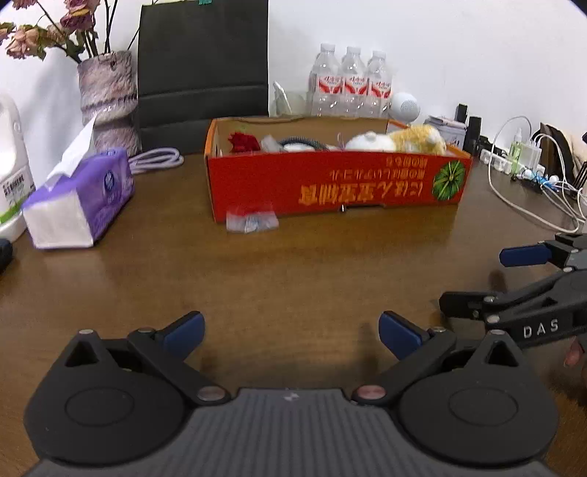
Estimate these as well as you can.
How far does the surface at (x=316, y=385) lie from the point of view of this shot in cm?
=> About 13.8 centimeters
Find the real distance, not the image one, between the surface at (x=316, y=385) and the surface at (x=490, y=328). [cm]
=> About 10.0 centimeters
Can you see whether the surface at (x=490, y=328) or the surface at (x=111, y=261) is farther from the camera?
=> The surface at (x=111, y=261)
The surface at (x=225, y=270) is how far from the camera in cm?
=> About 21.4 centimeters
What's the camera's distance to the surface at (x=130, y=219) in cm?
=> About 27.8 centimeters
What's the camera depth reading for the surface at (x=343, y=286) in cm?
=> About 20.3 centimeters
